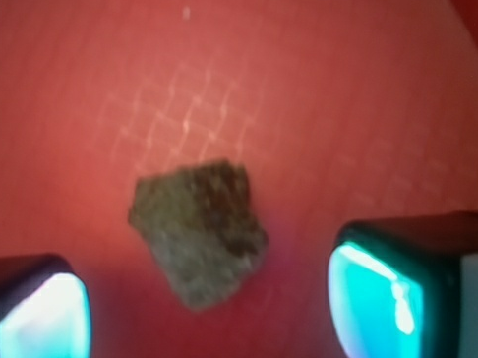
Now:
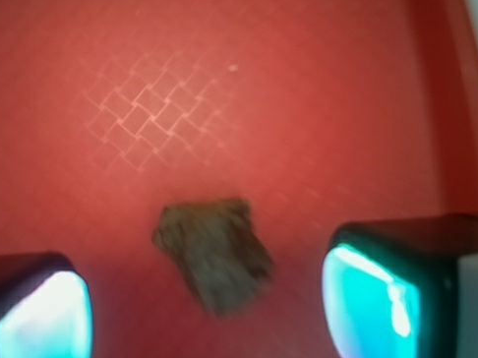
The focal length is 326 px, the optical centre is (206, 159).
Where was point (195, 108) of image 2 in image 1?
[155, 69]
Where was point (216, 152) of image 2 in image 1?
[194, 109]
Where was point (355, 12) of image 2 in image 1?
out of view
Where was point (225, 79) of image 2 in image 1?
[180, 26]
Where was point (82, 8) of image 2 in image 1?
[12, 10]
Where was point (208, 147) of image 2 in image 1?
[182, 106]
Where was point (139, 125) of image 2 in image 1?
[99, 107]
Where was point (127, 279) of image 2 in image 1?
[132, 287]
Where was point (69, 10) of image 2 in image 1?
[0, 17]
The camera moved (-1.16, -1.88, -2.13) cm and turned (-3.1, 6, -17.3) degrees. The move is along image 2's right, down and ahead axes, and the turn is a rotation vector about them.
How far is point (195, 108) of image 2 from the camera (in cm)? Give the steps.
Match in image 1: (155, 69)
Lens distortion: small
With the camera's turn undone = (155, 69) rotated by (3.1, -6, 17.3) degrees = (152, 31)
Shift in y = 31 − 108 = -77 px
Pixels from centre = 31 − 159 = -128 px
Depth = (focal length × move down − pixels from centre × move ahead) / shift = (326 × (-1.88) − (-128) × (-2.13)) / (-77) = (-612.88 − 272.64) / (-77) = -885.52 / (-77) = 11.5 cm
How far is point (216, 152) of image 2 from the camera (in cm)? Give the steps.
Match in image 1: (194, 109)
Lens distortion: small
With the camera's turn undone = (194, 109) rotated by (3.1, -6, 17.3) degrees = (178, 84)
Shift in y = 84 − 152 = -68 px
Pixels from centre = 84 − 159 = -75 px
Depth = (focal length × move down − pixels from centre × move ahead) / shift = (326 × (-1.88) − (-75) × (-2.13)) / (-68) = (-612.88 − 159.75) / (-68) = -772.63 / (-68) = 11.4 cm
